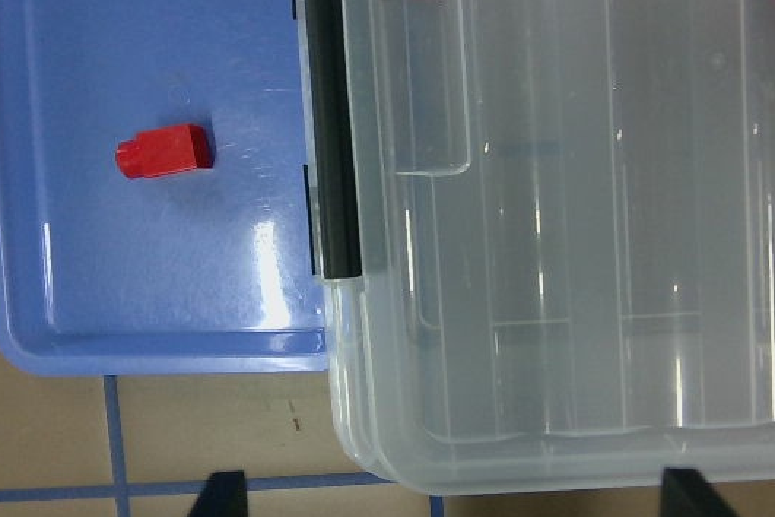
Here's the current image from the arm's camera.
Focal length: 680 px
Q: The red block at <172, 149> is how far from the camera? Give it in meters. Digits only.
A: 0.456
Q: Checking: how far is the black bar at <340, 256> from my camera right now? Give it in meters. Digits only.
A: 0.310
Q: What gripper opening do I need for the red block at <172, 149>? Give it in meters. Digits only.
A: 0.031
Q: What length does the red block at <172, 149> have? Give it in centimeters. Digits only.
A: 6.2
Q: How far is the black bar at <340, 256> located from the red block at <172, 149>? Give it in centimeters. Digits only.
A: 20.5
